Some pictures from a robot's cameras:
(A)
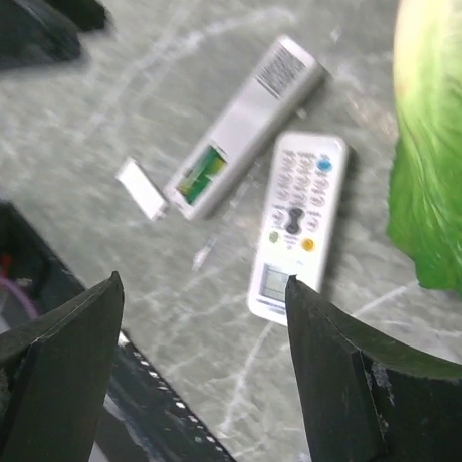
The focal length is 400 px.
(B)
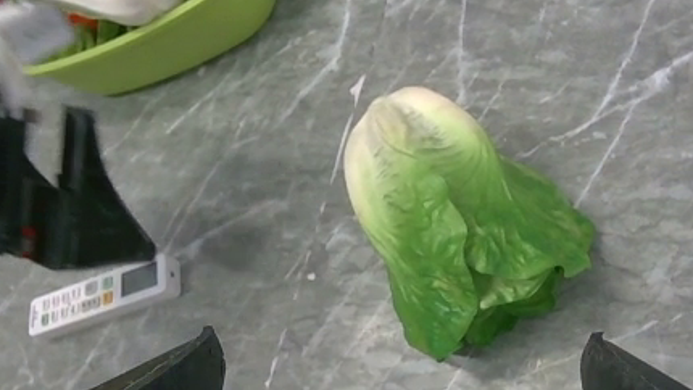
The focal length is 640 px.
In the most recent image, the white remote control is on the left.
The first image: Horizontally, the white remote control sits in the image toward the right.
